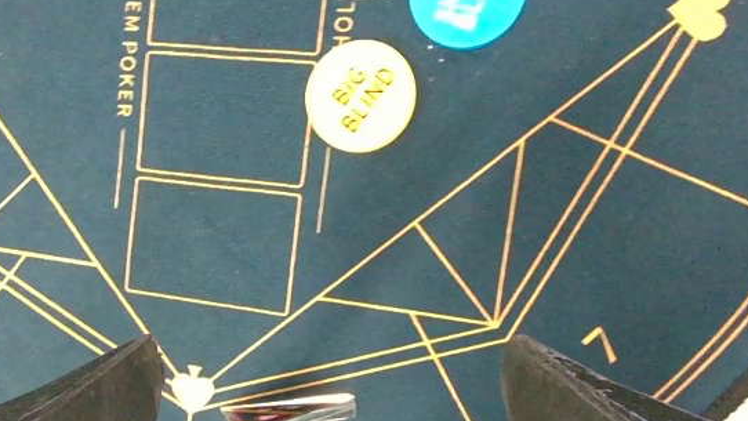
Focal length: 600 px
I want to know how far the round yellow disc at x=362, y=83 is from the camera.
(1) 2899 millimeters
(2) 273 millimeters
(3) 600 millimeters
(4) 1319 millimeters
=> 2
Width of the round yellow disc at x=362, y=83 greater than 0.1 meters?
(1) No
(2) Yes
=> 1
